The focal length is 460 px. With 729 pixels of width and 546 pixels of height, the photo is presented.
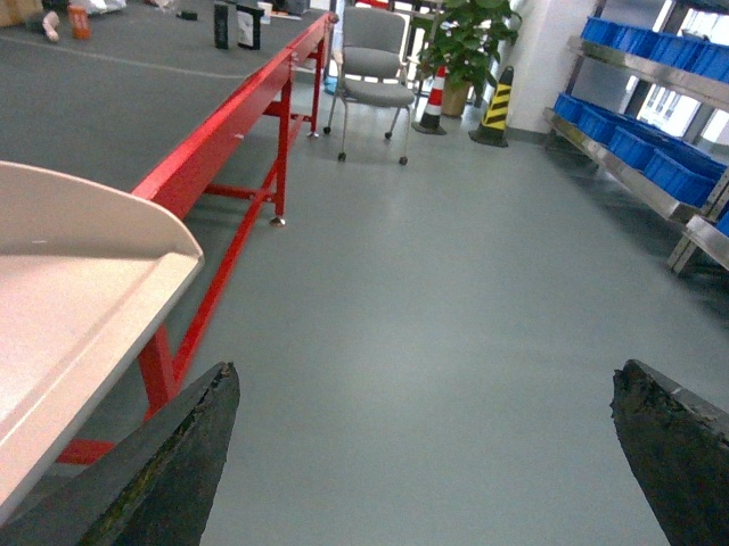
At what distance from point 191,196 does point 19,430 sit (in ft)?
2.29

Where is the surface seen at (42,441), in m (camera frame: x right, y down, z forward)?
(-0.139, 0.066, 0.191)

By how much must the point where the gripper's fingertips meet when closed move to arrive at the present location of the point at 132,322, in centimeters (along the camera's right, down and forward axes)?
(-13.8, -0.2, 14.4)

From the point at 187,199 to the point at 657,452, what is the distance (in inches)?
32.87

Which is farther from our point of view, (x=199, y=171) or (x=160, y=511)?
(x=199, y=171)

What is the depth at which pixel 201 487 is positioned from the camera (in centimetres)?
8.0

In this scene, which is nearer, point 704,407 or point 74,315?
point 704,407

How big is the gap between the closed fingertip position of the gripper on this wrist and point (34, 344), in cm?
22.4

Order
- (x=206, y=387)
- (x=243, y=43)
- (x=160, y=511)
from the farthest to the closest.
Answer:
(x=243, y=43) > (x=206, y=387) > (x=160, y=511)

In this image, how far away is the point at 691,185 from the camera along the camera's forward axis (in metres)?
2.49

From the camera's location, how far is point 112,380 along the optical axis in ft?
0.75

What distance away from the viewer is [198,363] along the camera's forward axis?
1.47 meters

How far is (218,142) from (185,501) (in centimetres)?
98.6

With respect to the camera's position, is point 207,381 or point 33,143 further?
point 33,143

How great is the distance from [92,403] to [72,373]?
0.056 ft

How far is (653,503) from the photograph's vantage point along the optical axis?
8.5cm

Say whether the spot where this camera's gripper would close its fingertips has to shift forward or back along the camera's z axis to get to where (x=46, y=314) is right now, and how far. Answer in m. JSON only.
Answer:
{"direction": "forward", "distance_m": 0.145}

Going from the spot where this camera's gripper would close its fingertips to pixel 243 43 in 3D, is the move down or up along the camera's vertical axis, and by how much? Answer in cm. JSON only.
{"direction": "up", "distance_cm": 87.4}

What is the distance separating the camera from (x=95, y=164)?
74.2cm

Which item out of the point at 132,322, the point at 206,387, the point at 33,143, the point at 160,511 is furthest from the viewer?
the point at 33,143

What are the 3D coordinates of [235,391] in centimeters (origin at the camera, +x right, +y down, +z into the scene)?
(-2.9, 2.3, 9.6)

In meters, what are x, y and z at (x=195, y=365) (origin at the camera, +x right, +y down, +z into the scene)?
(-0.564, 0.261, 1.455)

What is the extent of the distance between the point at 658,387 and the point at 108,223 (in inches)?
11.49

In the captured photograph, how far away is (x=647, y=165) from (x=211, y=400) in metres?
3.32

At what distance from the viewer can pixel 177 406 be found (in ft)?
0.27

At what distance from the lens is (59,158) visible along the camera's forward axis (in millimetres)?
739

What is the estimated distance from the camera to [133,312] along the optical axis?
25.0 cm
